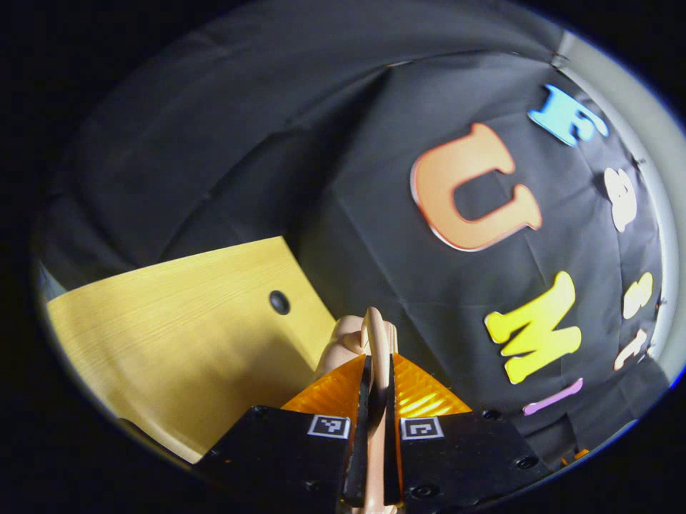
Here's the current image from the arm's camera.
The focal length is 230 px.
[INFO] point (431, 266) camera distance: 441mm
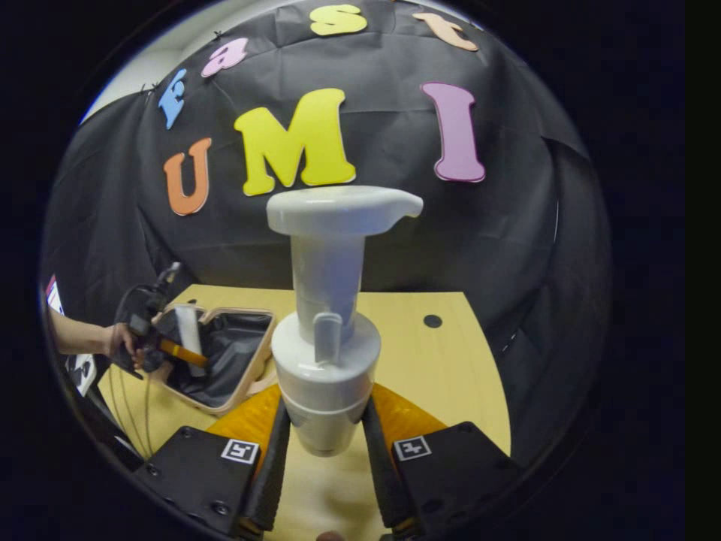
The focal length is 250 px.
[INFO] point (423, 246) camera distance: 753mm
